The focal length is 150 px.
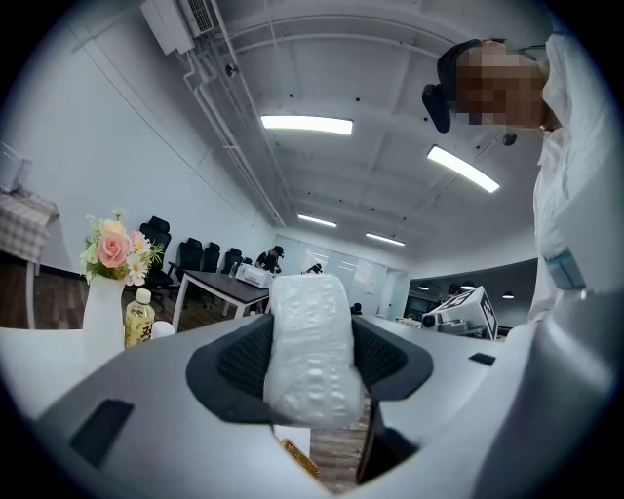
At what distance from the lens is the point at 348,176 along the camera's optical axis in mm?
3332

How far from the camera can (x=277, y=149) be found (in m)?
3.048

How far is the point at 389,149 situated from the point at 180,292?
370.0 cm

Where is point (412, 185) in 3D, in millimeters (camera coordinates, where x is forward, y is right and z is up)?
(2815, 2272, 1388)

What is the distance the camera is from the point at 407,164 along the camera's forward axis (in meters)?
2.361

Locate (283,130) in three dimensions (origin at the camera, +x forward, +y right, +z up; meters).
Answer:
(2.451, -0.583, 2.331)

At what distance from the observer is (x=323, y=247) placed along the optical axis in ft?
17.059

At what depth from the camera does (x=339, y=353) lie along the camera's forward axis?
0.261 feet

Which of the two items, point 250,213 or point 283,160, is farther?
point 250,213

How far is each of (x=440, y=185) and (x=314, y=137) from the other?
2.825m

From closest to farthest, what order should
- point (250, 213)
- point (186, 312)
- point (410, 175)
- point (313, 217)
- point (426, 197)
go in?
point (186, 312) → point (410, 175) → point (426, 197) → point (250, 213) → point (313, 217)

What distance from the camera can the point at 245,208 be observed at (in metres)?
3.637

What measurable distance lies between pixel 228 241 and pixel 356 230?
4.171 meters

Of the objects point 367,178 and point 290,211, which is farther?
point 290,211

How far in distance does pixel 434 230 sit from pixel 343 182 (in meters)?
3.395

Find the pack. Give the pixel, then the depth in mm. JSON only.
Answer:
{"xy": [310, 350], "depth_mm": 80}

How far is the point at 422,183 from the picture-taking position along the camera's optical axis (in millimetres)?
2628

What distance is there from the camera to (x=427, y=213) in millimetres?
3461
